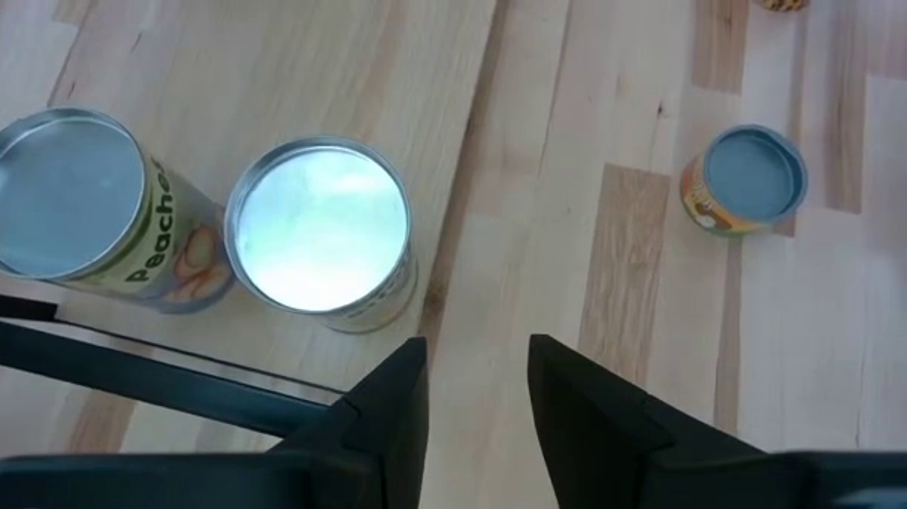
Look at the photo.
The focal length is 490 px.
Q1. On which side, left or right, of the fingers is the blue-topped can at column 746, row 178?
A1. right

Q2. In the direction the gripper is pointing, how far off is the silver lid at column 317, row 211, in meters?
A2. ~0.080 meters

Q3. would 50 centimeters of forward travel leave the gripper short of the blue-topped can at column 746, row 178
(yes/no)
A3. no

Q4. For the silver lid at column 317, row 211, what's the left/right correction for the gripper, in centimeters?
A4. left: 5.3 centimeters

